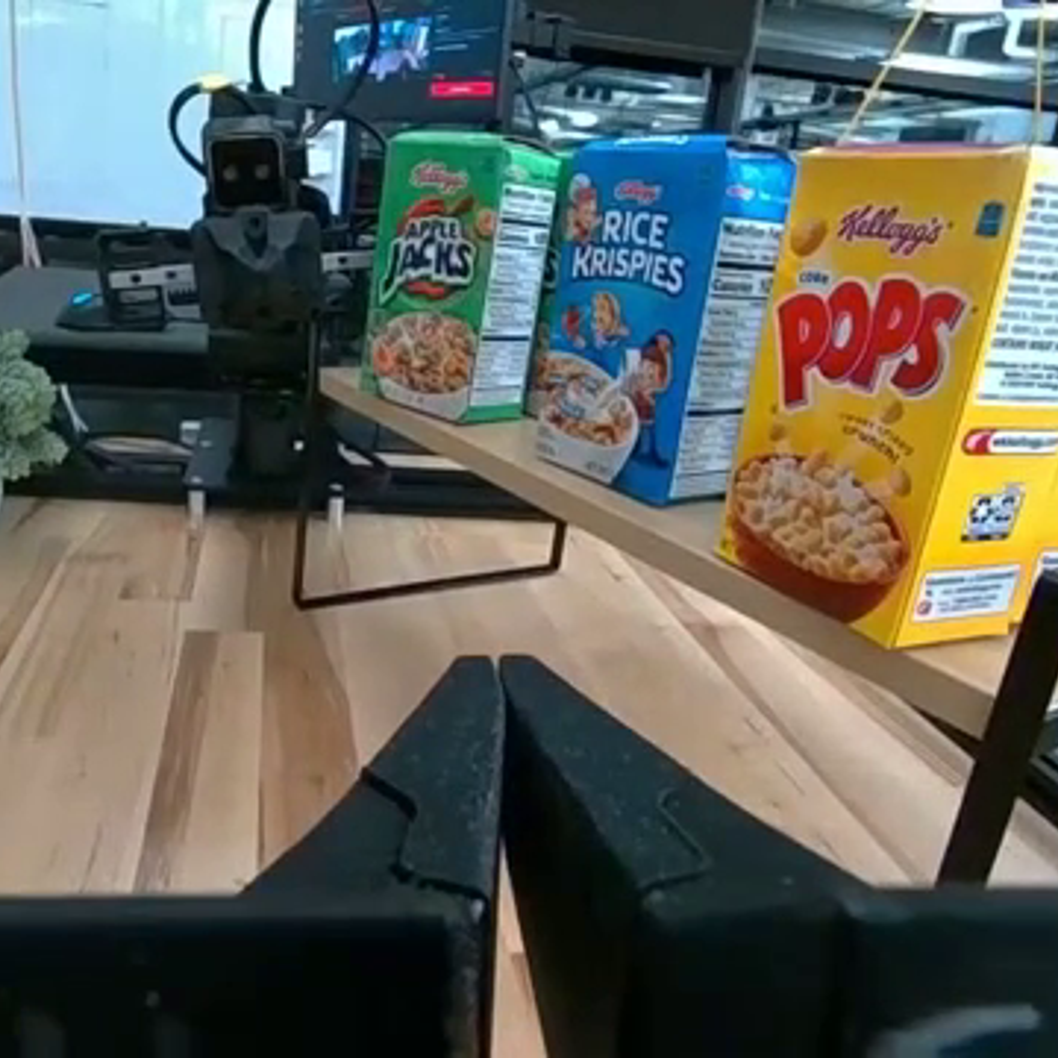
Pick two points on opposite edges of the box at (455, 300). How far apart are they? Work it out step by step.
True span ~ 12.2 cm
Edge pixels: (441, 416), (476, 133)
Span in pixels = sqrt((476 - 441)**2 + (416 - 133)**2) = 285 px
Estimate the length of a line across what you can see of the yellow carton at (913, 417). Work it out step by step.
True span ~ 11.8 cm
Edge pixels: (860, 631), (981, 147)
Span in pixels = sqrt((981 - 860)**2 + (631 - 147)**2) = 499 px
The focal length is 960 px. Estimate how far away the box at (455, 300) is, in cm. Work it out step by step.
Depth = focal length * true span / span in pixels = 960 * 12.2 / 285 = 41.1 cm
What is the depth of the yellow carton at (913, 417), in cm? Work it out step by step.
Depth = focal length * true span / span in pixels = 960 * 11.8 / 499 = 22.7 cm
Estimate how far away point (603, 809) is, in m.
0.069
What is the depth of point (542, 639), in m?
0.578
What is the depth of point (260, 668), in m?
0.509
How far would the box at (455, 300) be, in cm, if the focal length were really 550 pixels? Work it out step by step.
Depth = focal length * true span / span in pixels = 550 * 12.2 / 285 = 23.5 cm
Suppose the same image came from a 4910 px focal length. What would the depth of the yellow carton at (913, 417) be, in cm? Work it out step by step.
Depth = focal length * true span / span in pixels = 4910 * 11.8 / 499 = 116.1 cm
